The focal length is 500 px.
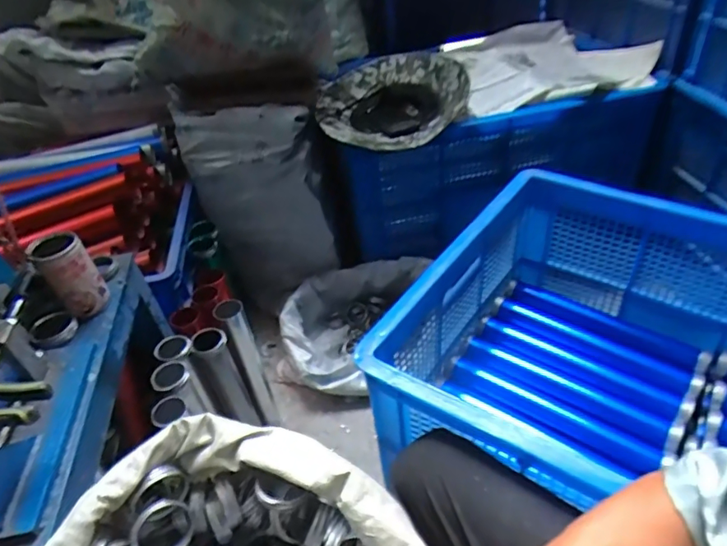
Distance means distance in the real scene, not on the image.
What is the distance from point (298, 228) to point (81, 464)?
74.0 centimetres

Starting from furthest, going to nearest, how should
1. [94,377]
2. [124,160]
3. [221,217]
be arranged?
[221,217], [124,160], [94,377]

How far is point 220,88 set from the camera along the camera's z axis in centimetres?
113.3

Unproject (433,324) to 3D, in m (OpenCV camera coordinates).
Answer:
(0.109, 0.079, 0.773)

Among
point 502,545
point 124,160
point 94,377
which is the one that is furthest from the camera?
point 124,160

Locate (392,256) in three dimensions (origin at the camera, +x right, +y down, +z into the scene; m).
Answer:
(0.071, -0.041, 1.213)

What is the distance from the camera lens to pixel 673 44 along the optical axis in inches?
42.69

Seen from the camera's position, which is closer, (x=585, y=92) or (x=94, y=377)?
(x=94, y=377)

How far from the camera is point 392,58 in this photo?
1.080 meters

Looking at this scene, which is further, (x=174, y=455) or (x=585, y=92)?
(x=585, y=92)

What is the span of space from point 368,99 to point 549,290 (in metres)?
0.556

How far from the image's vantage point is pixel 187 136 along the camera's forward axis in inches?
43.07

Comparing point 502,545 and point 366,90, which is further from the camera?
point 366,90

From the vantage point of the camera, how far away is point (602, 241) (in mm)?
867

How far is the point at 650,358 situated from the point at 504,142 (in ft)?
1.640

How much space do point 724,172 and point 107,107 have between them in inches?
52.96

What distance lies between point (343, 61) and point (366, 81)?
15.7 centimetres

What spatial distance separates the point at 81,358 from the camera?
2.094ft

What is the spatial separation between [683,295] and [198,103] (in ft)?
3.499

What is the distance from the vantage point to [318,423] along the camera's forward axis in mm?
1103

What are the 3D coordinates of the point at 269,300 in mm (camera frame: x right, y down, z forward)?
(-246, 72, 1306)

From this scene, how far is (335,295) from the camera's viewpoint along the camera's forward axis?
125.3 cm

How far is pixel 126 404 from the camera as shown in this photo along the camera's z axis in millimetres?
952
